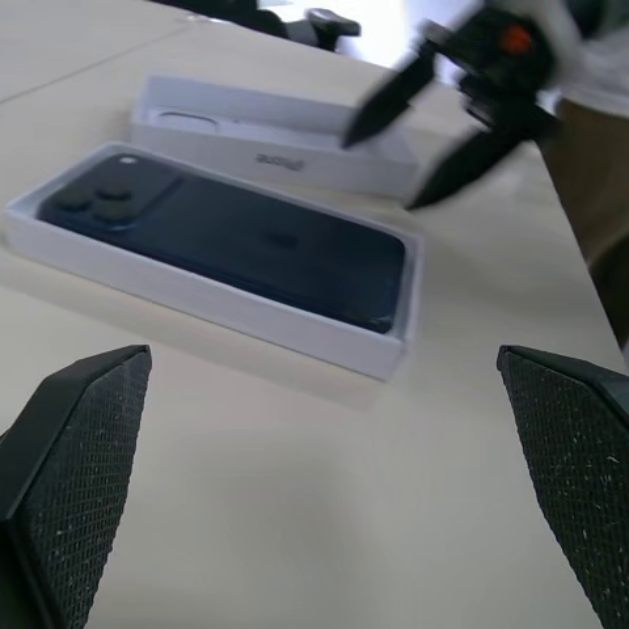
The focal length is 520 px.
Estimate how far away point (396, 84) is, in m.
0.306
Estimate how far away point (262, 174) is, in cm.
32.8
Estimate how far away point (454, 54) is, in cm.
25.7
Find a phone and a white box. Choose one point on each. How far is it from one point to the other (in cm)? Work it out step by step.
Phone: at (285, 252), depth ≈ 22.2 cm
White box: at (370, 353), depth ≈ 19.8 cm
Difference in the image plane ≈ 5.2 cm
Depth difference = 22.2 - 19.8 = 2.4 cm
Distance = sqrt(difference in the image plane^2 + depth difference^2) = sqrt(5.2^2 + 2.4^2) = 5.7 cm
